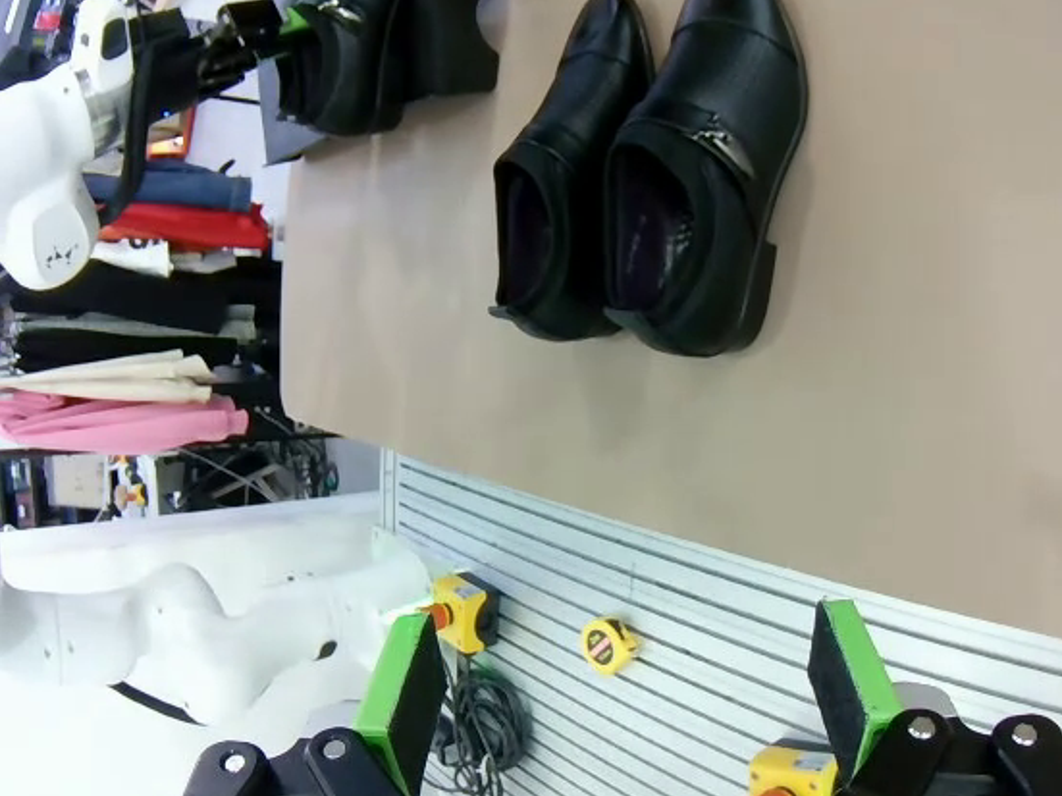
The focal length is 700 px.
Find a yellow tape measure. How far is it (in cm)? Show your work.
Position in the image: (608, 644)
Opposite edges: (592, 621), (623, 668)
Span in pixels = sqrt((623 - 592)**2 + (668 - 621)**2) = 56 px
Physical span ~ 6.0 cm
Distance from the camera = focal length * physical span / span in pixels = 700 * 6.0 / 56 = 75.0 cm
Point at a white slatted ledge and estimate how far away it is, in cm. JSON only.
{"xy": [642, 750], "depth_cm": 71.6}
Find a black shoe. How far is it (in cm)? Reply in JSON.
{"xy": [702, 149], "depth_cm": 36.1}
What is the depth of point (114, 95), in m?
0.390
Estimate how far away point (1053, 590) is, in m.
0.319
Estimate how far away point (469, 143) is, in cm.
62.9
